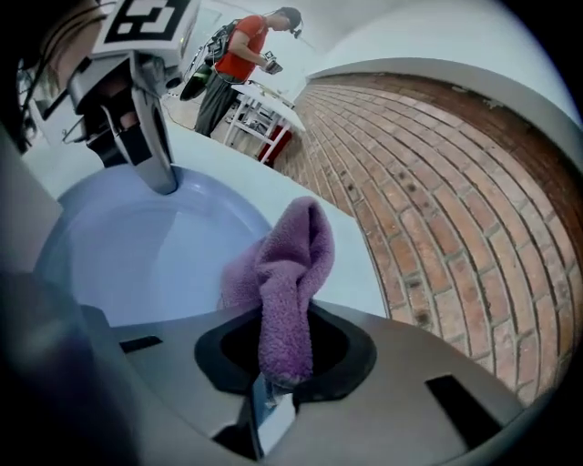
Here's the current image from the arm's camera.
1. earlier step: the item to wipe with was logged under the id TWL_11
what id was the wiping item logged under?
TWL_11
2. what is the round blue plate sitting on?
the blue plate is on the white table.
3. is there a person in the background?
yes, someone is standing in the background.
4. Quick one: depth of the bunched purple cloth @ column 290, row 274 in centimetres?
8.7 cm
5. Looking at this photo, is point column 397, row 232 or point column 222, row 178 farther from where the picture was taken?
point column 397, row 232
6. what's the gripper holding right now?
it's holding a purple cloth.
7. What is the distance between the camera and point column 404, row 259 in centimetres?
29.4 cm
